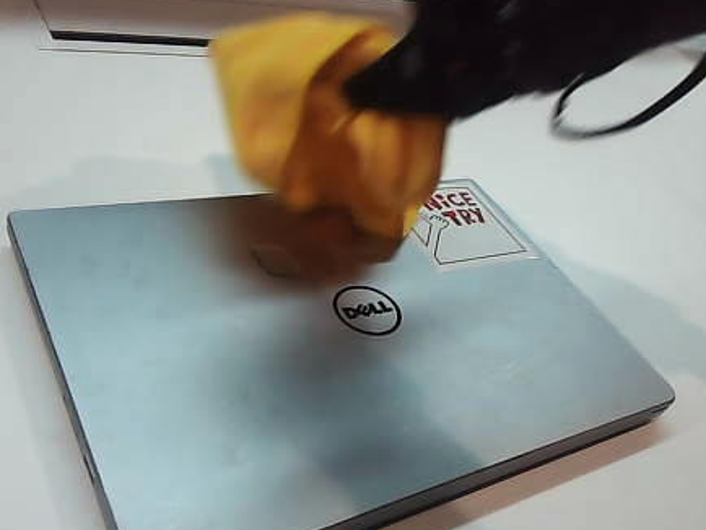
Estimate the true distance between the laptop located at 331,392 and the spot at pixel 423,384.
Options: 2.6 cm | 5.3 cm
5.3 cm
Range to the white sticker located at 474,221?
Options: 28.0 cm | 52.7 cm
52.7 cm
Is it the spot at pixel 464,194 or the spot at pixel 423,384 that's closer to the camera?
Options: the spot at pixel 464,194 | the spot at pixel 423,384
the spot at pixel 423,384
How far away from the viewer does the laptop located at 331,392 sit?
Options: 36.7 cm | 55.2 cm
36.7 cm
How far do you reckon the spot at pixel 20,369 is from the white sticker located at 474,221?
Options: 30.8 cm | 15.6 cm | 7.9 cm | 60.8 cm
30.8 cm
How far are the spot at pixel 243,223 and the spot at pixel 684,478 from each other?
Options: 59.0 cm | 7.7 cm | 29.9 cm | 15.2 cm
29.9 cm
